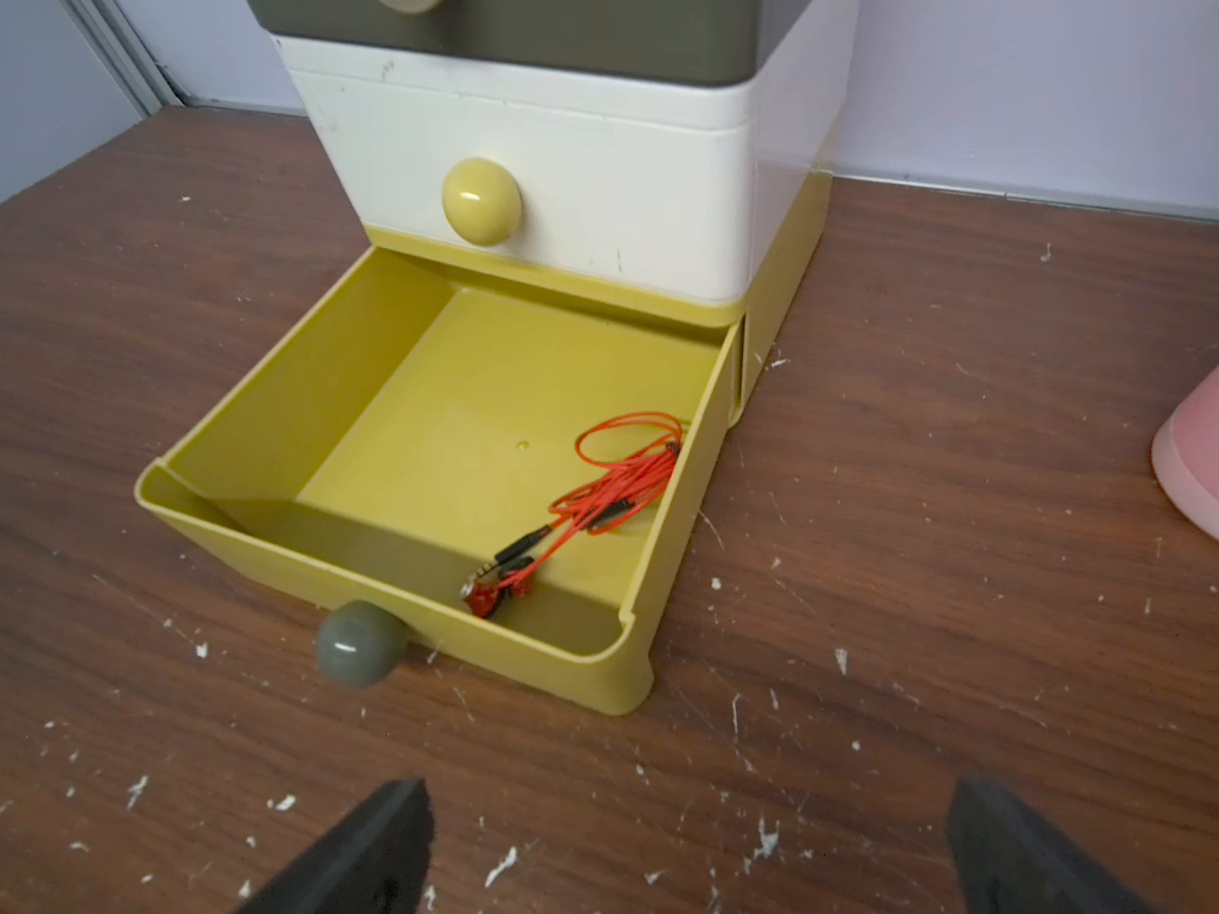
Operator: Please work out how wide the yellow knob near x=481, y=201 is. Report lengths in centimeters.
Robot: around 2.9 cm
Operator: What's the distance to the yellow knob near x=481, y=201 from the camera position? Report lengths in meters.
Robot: around 0.212 m
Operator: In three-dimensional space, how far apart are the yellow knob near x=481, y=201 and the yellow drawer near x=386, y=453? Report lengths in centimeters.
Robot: around 13.7 cm
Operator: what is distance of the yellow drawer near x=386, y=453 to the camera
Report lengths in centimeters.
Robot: around 29.1 cm
